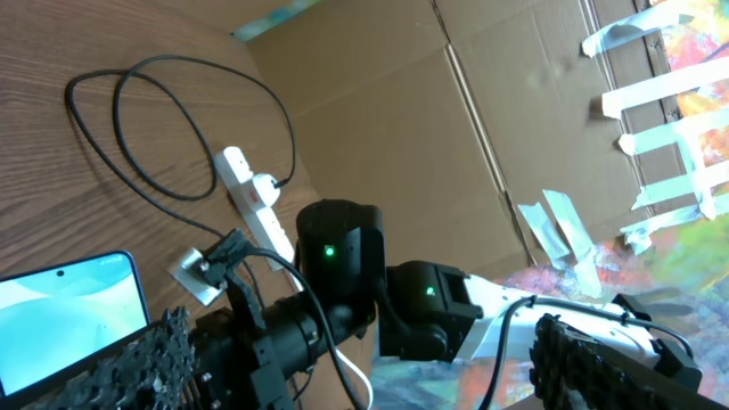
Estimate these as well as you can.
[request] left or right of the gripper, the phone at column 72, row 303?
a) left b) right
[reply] a)
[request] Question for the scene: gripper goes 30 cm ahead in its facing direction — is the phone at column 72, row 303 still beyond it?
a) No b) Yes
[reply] a)
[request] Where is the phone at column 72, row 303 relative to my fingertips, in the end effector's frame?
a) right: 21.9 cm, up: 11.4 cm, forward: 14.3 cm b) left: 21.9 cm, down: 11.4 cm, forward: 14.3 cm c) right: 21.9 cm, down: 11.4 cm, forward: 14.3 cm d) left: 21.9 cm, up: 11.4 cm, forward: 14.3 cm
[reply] b)
